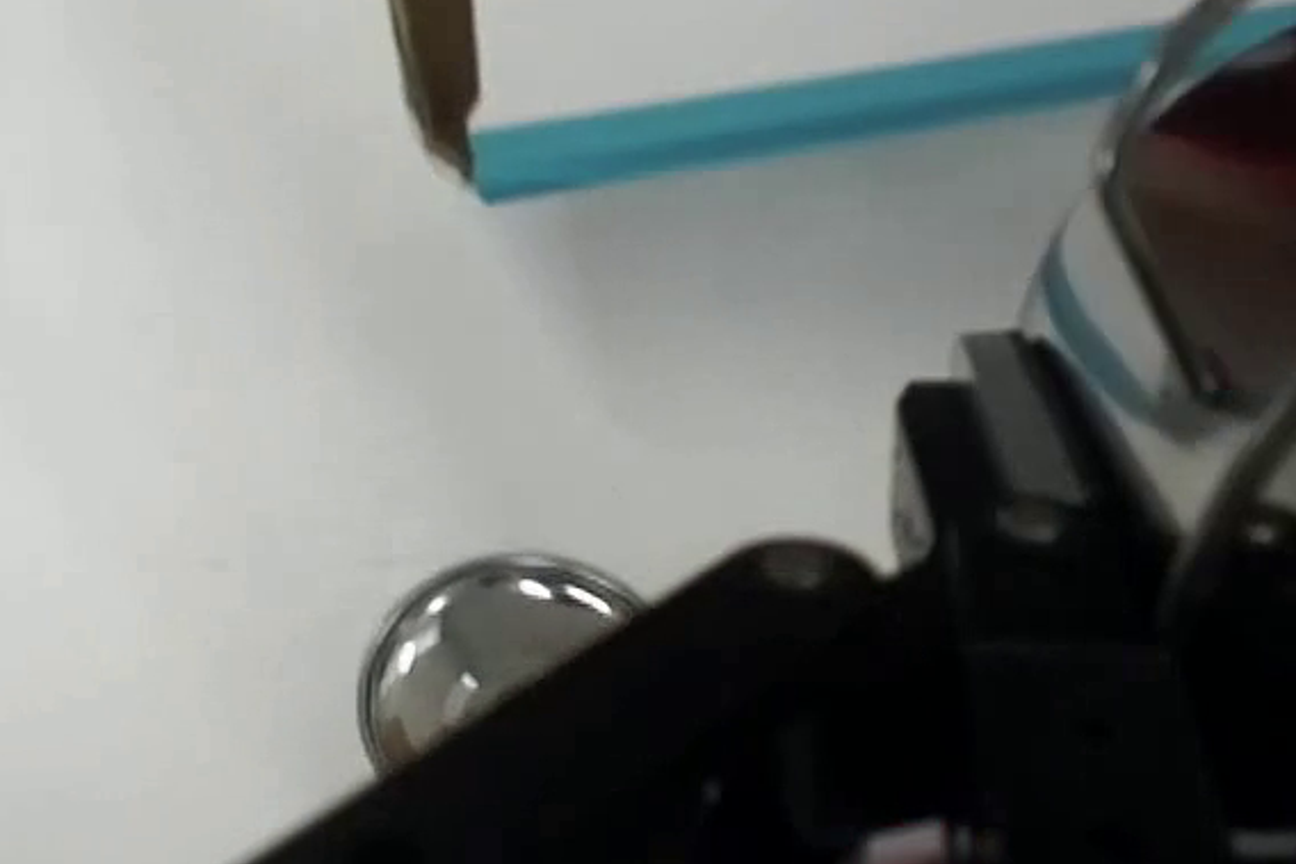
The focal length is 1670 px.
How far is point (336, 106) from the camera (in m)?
0.417
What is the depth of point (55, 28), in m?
0.415
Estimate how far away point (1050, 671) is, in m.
0.103
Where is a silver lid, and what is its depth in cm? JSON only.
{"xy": [503, 612], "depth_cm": 45.0}
